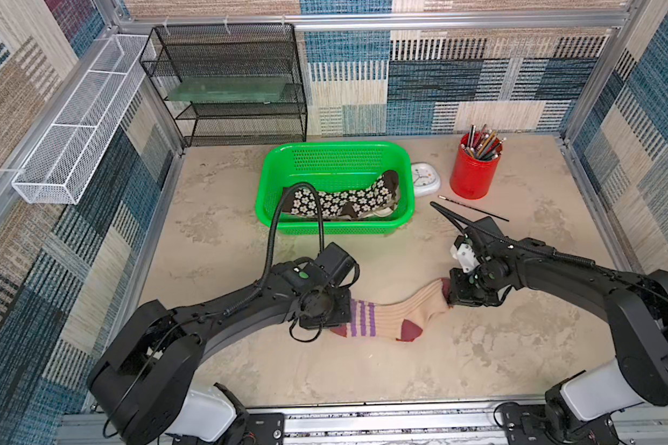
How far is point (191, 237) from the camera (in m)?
1.023
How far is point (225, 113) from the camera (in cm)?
116.7
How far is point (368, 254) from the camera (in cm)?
102.5
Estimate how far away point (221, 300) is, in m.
0.528
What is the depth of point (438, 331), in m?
0.870
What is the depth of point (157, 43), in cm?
94.2
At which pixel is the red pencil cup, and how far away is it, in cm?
(476, 161), 98.3 cm
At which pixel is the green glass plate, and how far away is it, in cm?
(260, 88), 108.8 cm
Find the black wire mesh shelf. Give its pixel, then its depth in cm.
(226, 81), 108.5 cm
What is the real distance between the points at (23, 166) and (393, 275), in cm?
72.4
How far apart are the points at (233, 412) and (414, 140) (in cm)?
85.5
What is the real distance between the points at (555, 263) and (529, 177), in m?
0.587
